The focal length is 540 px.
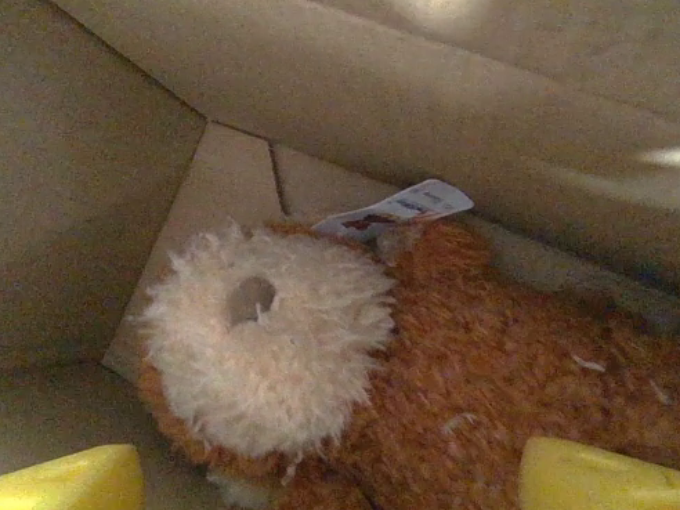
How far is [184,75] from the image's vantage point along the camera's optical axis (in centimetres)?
18.4

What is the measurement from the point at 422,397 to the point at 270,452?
4.8 cm

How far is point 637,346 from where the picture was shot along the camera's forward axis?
0.507 feet

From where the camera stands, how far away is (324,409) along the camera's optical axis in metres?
0.142

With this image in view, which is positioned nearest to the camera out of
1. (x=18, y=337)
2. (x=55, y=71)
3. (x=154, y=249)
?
(x=55, y=71)

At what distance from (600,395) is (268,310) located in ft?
0.302

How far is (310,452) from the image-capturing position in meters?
0.152

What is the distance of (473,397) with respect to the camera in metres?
0.143

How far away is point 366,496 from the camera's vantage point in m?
0.152

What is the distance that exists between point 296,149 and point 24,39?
0.123m

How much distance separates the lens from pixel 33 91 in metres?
0.163

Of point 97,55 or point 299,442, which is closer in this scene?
point 299,442

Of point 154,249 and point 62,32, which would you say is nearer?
point 62,32

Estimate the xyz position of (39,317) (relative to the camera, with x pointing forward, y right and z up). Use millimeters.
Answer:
(206, -117, -24)

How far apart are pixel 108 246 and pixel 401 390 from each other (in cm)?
14.8

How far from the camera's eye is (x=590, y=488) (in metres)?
0.075

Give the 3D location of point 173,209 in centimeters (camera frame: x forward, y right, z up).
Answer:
(26.4, -8.2, 2.2)

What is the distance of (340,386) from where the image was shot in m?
0.141

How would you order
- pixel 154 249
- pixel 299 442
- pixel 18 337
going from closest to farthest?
1. pixel 299 442
2. pixel 18 337
3. pixel 154 249

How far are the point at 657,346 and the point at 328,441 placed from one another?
3.84 inches

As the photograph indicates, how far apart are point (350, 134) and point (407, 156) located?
19mm

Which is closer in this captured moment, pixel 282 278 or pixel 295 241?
pixel 282 278

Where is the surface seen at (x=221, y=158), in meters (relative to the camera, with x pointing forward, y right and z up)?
(0.263, -0.058, 0.047)
